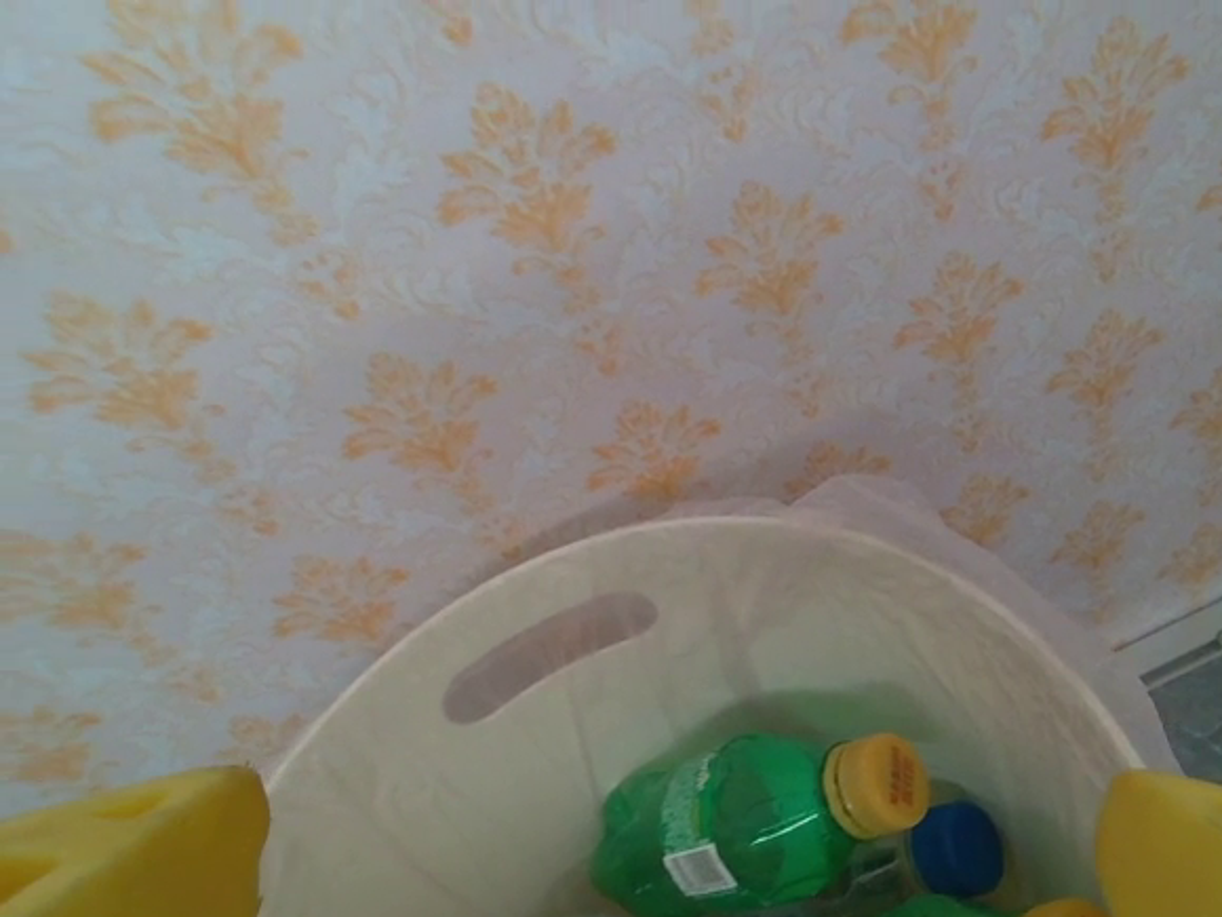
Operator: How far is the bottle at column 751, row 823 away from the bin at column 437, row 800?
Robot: 0.121 m
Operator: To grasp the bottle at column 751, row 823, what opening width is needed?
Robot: 0.058 m
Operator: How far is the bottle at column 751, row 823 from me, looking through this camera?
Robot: 0.285 m
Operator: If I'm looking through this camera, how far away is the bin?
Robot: 0.314 m
